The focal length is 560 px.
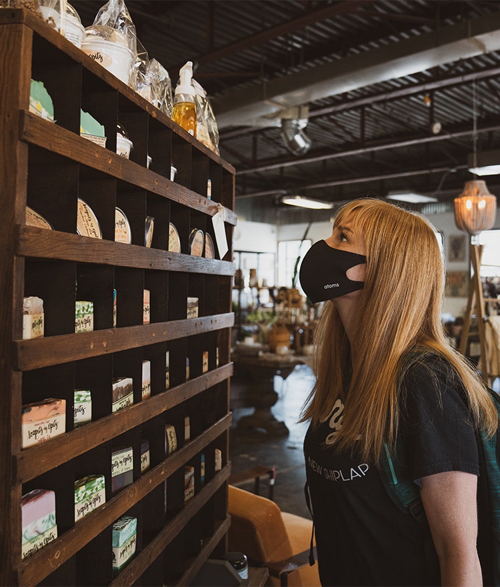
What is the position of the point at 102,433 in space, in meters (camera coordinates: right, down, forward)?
(-0.29, 0.28, 1.11)

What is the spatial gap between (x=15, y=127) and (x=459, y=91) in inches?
299

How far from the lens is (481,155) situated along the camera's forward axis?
7.17 metres

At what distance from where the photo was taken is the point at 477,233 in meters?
5.34

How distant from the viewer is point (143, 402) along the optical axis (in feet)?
4.28

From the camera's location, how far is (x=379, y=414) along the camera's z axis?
1.22 meters

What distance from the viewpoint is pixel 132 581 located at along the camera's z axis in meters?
1.25

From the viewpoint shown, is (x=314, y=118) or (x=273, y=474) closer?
(x=273, y=474)

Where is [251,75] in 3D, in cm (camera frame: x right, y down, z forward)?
(1, -213, 549)

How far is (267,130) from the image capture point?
30.7ft

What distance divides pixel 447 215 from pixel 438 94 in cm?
647

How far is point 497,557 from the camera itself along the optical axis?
3.89ft

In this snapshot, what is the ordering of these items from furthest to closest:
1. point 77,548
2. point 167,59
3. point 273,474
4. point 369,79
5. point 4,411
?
point 167,59 > point 369,79 > point 273,474 > point 77,548 > point 4,411

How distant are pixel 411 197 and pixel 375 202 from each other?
978cm

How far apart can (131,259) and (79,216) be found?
16cm

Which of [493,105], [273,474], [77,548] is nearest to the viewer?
[77,548]

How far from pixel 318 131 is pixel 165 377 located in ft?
28.1

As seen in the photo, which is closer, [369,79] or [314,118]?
[369,79]

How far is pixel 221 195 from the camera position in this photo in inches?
81.0

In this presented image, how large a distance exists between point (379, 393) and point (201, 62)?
4441 millimetres

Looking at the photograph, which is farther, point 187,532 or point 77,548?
point 187,532

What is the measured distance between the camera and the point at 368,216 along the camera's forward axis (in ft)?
4.54

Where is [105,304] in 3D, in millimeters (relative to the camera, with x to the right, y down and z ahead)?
(-304, 23, 1173)
